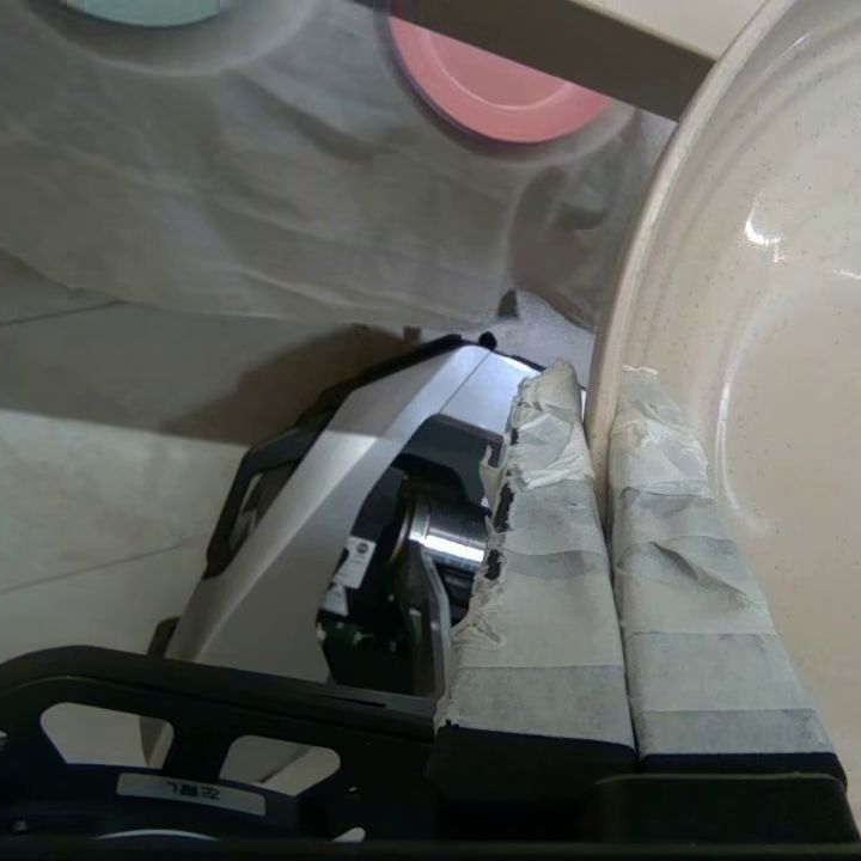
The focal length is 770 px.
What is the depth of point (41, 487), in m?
0.923
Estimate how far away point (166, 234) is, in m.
0.593
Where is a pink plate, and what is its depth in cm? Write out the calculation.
Pixel: (518, 105)
Edge pixels: (401, 63), (578, 128)
Apparent size = √((578 - 401)² + (128 - 63)²) = 189 px
Real size ≈ 13.7 cm
Distance from the camera = focal length · real size / apparent size = 770 · 13.7 / 189 = 55.8 cm
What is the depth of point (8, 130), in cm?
50.8
